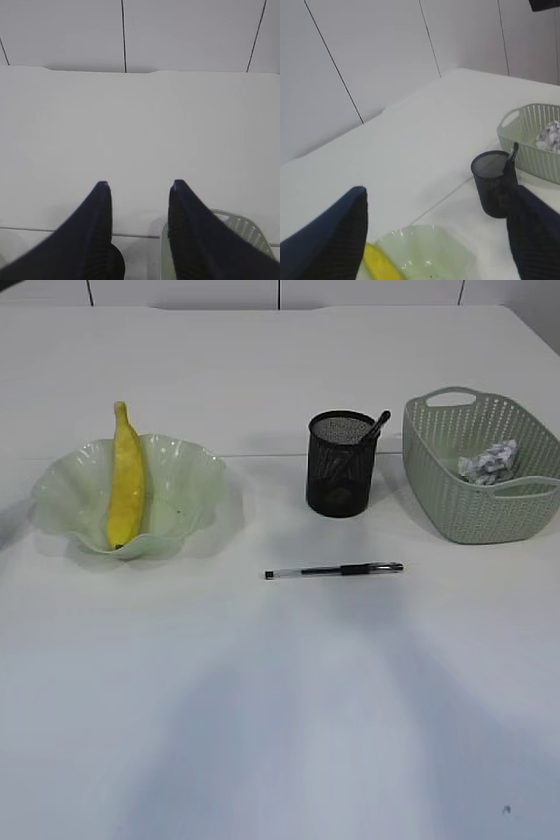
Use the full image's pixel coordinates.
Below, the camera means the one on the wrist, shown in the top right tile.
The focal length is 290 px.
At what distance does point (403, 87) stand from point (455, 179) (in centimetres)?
60.1

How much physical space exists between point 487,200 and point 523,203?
481mm

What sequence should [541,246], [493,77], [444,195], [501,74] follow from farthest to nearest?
[501,74] > [493,77] > [444,195] > [541,246]

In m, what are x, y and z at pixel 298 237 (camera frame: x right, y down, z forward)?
(-0.034, 0.027, 0.084)

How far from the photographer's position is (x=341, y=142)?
1049mm

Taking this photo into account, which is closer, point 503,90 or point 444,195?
point 444,195

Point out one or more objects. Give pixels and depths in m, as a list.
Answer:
- plate [431,253]: 0.527 m

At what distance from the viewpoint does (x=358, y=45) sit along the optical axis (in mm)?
1030

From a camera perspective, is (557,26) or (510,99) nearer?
(510,99)

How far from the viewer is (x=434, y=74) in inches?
49.29

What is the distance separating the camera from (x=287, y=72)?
0.942 m

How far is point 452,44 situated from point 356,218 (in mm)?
1238

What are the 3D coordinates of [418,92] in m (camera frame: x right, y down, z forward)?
(-0.006, -0.200, 1.217)

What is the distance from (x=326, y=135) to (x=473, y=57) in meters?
0.752

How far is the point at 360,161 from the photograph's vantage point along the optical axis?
0.902 meters

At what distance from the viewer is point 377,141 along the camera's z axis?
38.36 inches

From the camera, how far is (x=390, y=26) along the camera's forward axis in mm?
1067

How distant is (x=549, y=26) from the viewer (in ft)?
5.151
